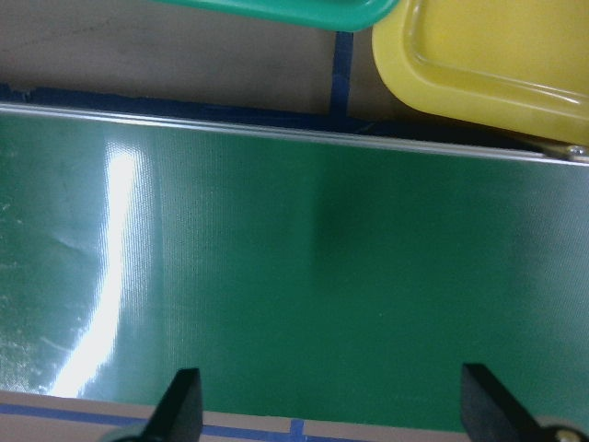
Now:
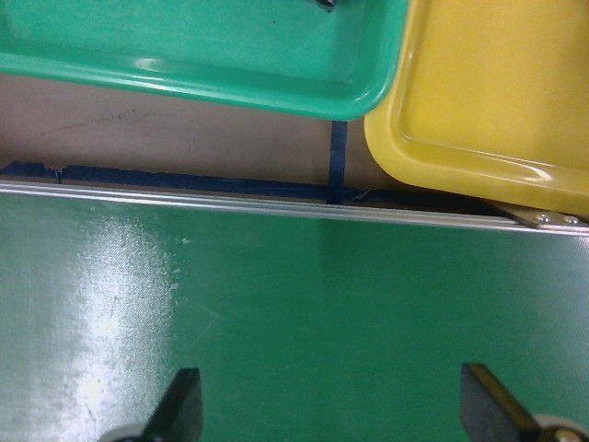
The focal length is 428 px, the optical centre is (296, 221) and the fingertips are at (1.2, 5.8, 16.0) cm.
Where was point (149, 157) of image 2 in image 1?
[127, 78]
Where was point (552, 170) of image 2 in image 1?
[586, 101]
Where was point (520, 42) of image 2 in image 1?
out of view
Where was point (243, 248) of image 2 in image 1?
[234, 179]
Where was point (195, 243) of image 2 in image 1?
[180, 174]
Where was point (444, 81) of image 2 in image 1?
out of view
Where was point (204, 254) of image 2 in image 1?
[191, 187]
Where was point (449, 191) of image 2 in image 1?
[467, 120]
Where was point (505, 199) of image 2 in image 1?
[531, 131]
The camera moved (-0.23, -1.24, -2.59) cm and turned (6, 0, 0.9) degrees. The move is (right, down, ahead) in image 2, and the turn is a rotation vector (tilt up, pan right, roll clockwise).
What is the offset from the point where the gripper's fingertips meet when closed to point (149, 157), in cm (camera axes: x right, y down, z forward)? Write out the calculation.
In image 1: (127, 78)
Lens distortion: small
Without the rotation = (127, 78) rotated by (-6, 0, -0.9) degrees = (130, 129)
Shift in y = 129 - 157 = -28 px
Pixels from centre = 129 - 221 = -92 px
Depth = (focal length × move down - pixels from centre × move ahead) / shift = (428 × (-1.24) - (-92) × (-2.59)) / (-28) = (-530.72 - 238.28) / (-28) = -769 / (-28) = 27.5 cm
Right of the camera = (x - centre x) × depth / focal length = (149 - 296) × 27.5 / 428 = -9.4 cm
Down from the camera = (y - centre y) × depth / focal length = (157 - 221) × 27.5 / 428 = -4.1 cm
Offset = (right, down, depth) - fingertips = (-9.4, -4.1, 27.5) - (1.2, 5.8, 16.0) = (-10.6, -9.9, 11.5) cm
Would the fingertips close on that exact spot? no
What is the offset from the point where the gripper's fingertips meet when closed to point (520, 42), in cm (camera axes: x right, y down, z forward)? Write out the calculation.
In image 1: out of view, so can't triangulate
Depth ≈ 25.0 cm
Right of the camera = (x - centre x) × depth / focal length = (520 - 296) × 25.0 / 428 = 13.1 cm
Down from the camera = (y - centre y) × depth / focal length = (42 - 221) × 25.0 / 428 = -10.5 cm
Offset = (right, down, depth) - fingertips = (13.1, -10.5, 25.0) - (1.2, 5.8, 16.0) = (11.9, -16.3, 9.0) cm
Would the fingertips close on that exact spot? no
